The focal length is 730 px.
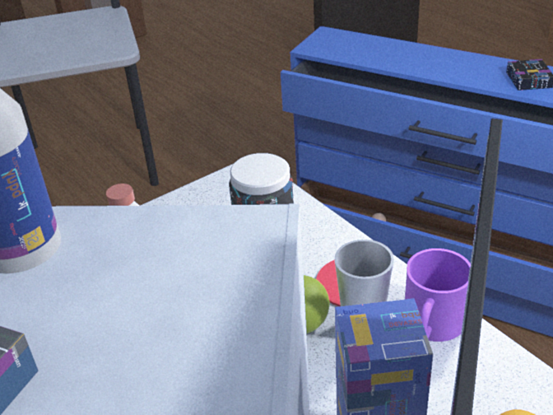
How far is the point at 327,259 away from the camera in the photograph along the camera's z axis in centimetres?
98.7

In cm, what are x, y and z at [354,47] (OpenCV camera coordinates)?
(18.7, -38.5, 174.9)

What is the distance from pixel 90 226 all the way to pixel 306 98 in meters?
1.123

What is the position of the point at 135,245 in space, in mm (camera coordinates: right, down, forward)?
(-117, 32, 610)

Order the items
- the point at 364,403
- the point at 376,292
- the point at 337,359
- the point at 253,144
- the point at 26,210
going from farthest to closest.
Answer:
the point at 253,144 → the point at 376,292 → the point at 337,359 → the point at 364,403 → the point at 26,210

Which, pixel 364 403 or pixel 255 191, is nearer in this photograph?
pixel 364 403

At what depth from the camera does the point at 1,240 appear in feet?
1.872

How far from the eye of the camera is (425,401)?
641 mm

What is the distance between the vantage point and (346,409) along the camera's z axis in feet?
2.128

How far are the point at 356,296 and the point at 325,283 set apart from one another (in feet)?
0.446

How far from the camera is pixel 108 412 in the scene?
0.476 m

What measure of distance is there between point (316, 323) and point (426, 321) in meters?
0.130

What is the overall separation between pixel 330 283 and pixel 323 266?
35 millimetres

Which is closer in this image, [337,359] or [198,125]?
[337,359]

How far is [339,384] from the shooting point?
2.249 feet

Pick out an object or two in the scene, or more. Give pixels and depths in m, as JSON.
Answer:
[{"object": "mug", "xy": [439, 304], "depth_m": 0.822}, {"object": "cup", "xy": [363, 264], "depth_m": 0.857}]

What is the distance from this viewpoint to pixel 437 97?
5.621 ft

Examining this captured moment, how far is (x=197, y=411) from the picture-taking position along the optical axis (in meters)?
0.472
